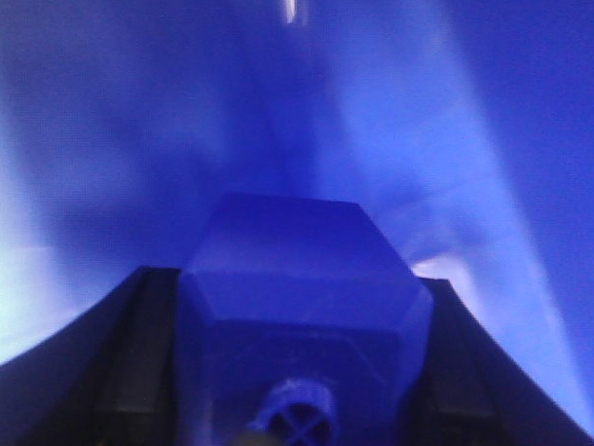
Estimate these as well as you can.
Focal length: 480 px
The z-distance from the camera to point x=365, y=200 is 7.9 inches.
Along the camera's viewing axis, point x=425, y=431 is 3.1 inches out.
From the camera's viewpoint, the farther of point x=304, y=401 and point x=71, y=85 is point x=71, y=85.
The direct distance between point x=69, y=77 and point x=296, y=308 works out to 5.9 inches.
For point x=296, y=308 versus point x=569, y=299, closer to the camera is point x=296, y=308.
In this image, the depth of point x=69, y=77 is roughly 7.0 inches.
